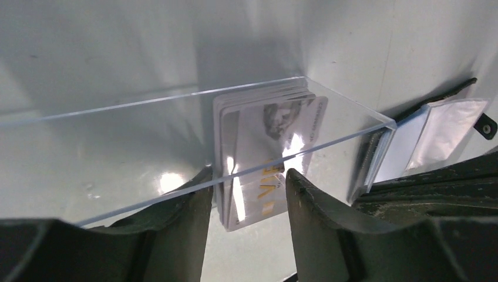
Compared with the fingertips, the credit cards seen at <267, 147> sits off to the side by 1 cm to the right.
